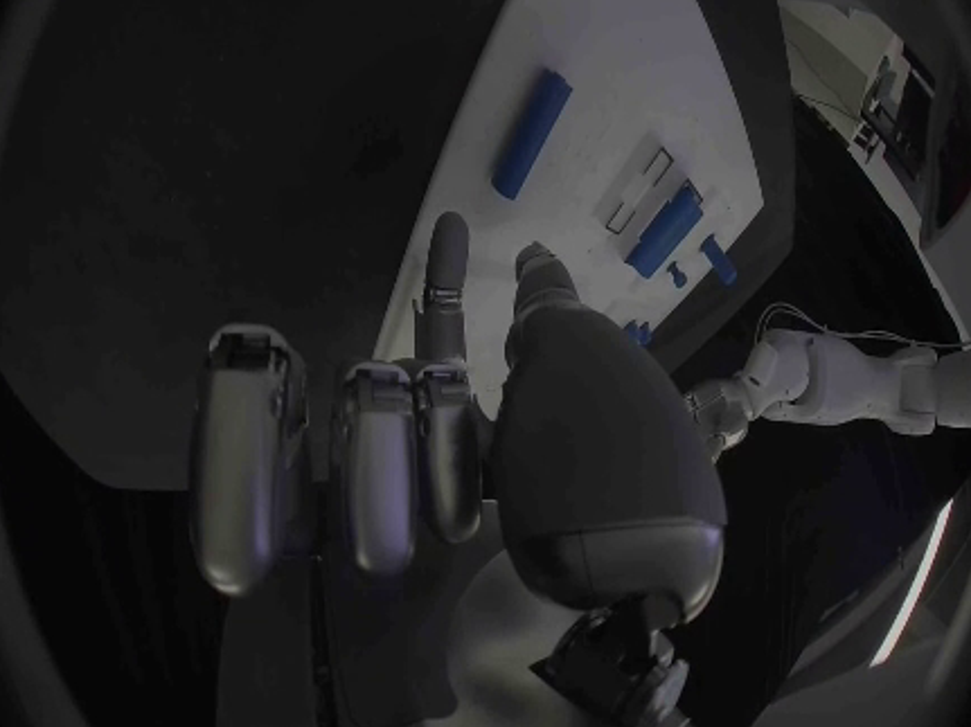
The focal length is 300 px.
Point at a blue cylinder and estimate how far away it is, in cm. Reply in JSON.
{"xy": [550, 95], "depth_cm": 11.0}
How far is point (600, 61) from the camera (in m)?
0.118
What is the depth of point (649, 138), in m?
0.159
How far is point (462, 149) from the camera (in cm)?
13.1
